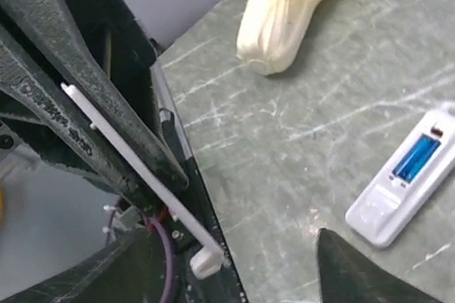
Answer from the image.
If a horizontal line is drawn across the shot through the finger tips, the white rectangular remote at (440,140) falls above it.
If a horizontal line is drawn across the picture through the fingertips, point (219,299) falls below it.
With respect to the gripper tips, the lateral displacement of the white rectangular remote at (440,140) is 7 inches right.
